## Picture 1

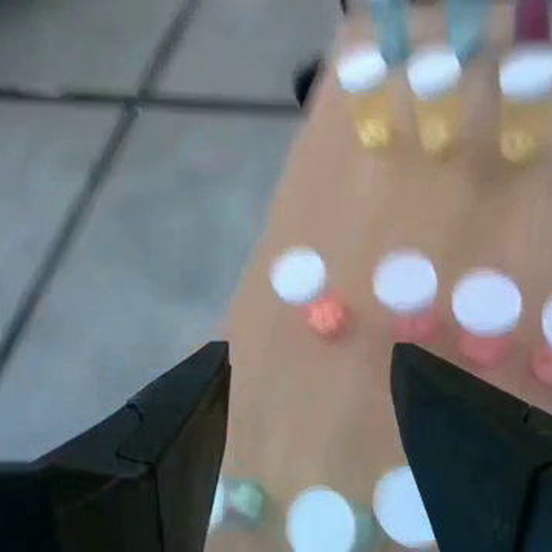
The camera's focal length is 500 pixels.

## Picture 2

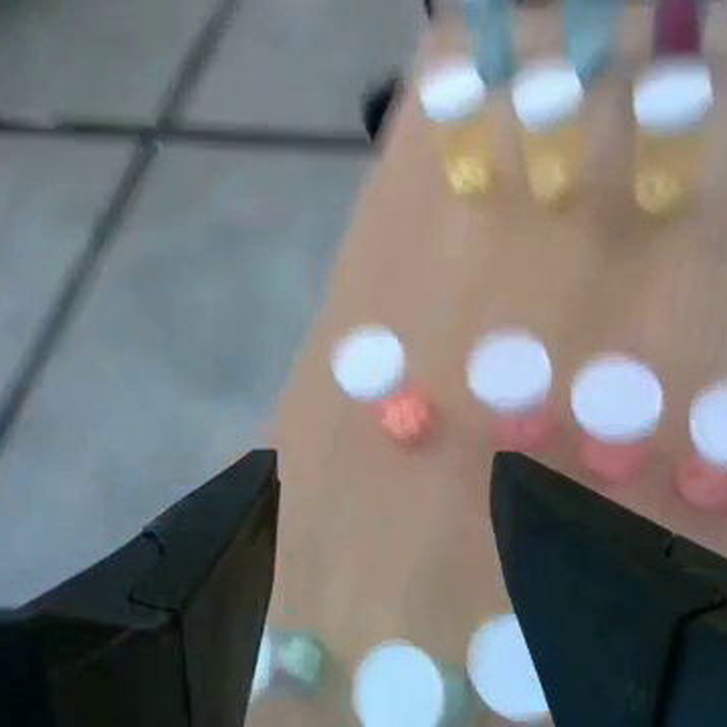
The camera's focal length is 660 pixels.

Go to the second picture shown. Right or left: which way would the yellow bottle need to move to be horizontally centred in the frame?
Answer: left
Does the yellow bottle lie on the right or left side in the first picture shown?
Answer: right
